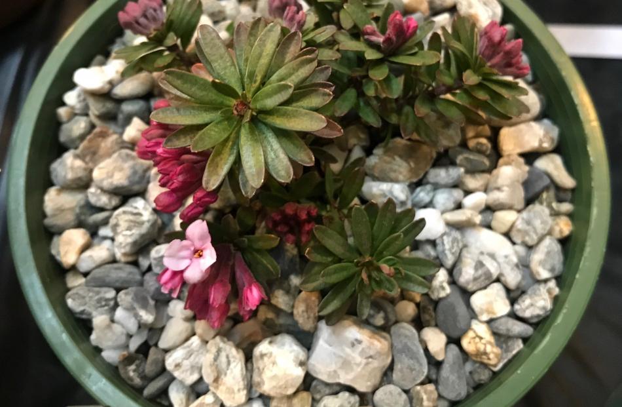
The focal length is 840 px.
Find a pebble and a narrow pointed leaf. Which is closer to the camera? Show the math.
Pebble: at (349, 354), depth ≈ 20.1 cm
Narrow pointed leaf: at (293, 118), depth ≈ 17.2 cm
Compare the depths: 17.2 < 20.1
Closer: narrow pointed leaf
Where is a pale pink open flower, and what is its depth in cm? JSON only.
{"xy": [192, 253], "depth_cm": 18.4}
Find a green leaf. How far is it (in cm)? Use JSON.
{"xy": [261, 58], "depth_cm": 17.7}
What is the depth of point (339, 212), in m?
0.209
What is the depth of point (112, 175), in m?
0.218
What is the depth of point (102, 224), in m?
0.222
